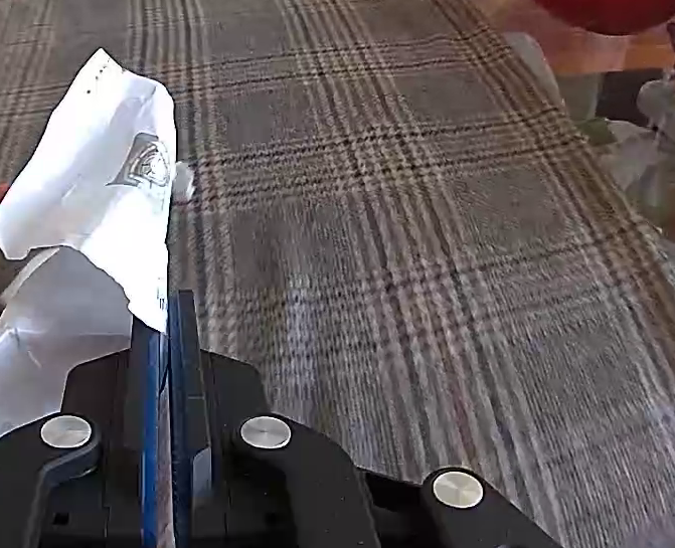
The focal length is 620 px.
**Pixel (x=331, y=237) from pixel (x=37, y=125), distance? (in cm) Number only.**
20.5

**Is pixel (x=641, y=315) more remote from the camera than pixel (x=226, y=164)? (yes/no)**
no

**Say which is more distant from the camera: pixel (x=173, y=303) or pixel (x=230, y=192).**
pixel (x=230, y=192)

